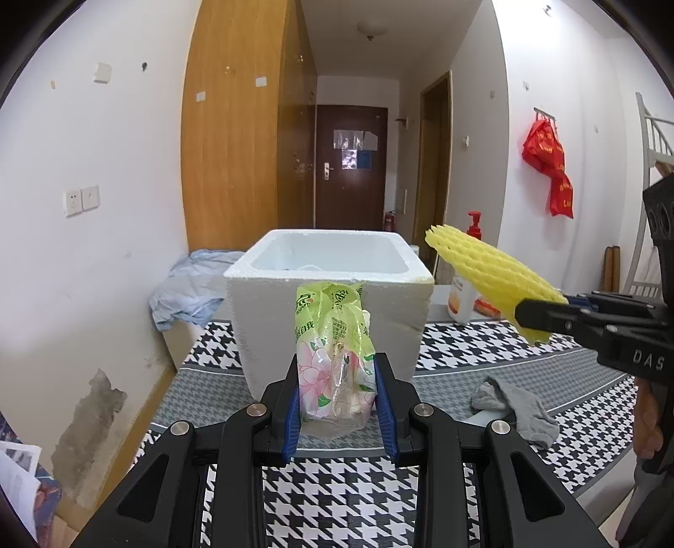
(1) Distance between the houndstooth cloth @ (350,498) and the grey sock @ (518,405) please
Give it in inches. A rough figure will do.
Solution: Close to 9 in.
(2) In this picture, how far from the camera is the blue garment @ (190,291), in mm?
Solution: That's 1044 mm.
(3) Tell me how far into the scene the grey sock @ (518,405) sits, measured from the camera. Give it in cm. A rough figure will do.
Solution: Close to 23 cm.
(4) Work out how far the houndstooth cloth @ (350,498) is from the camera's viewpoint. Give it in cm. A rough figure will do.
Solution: It's roughly 18 cm from the lens.
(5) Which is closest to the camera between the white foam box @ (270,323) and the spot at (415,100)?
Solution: the white foam box @ (270,323)
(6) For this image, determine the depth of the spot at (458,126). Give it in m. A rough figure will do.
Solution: Its depth is about 1.56 m.
